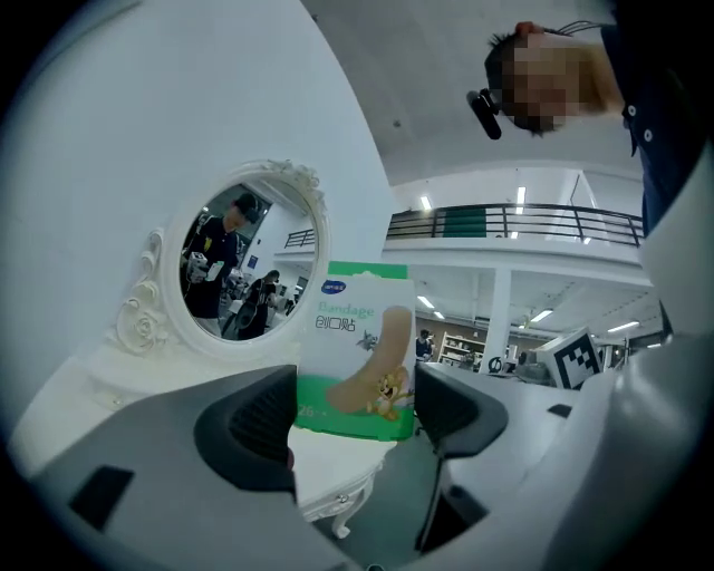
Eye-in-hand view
What's the distance to the box at x=358, y=350 from the camera position? 90 mm
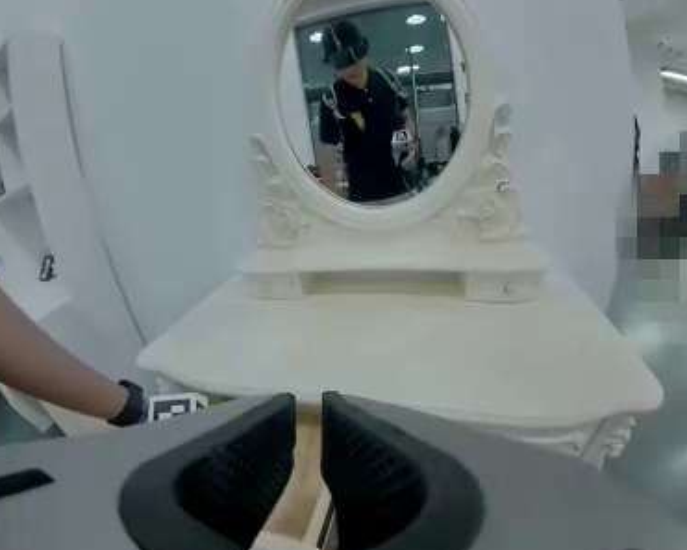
What's the distance to the surface at x=154, y=228 from the camera position? 891 mm
